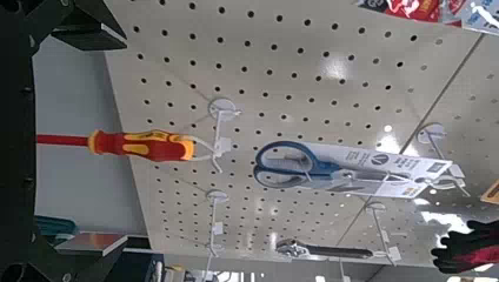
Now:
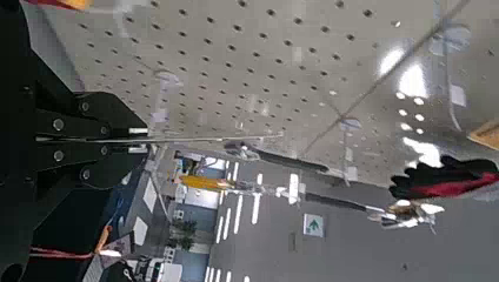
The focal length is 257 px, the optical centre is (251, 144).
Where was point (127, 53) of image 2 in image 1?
[186, 181]
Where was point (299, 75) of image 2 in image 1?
hidden
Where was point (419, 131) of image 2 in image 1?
[437, 203]
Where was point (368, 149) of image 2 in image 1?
[398, 229]
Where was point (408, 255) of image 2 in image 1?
out of view
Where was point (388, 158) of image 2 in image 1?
[419, 234]
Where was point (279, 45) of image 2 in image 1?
hidden
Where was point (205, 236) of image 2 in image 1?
out of view
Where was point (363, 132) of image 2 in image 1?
[388, 213]
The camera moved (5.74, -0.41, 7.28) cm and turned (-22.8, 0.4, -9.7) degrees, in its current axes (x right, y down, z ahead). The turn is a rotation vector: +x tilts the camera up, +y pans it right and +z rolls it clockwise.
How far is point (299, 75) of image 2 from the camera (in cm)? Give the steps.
In image 1: hidden, so can't triangulate
Estimated depth: about 32.3 cm
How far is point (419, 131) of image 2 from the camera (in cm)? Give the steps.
In image 1: (437, 203)
Lens distortion: small
With the camera's turn undone = (437, 203) rotated by (22.8, -0.4, 9.7) degrees = (425, 129)
Parallax in x = 425 - 419 = 6 px, too small to triangulate
Estimated depth: about 39.7 cm
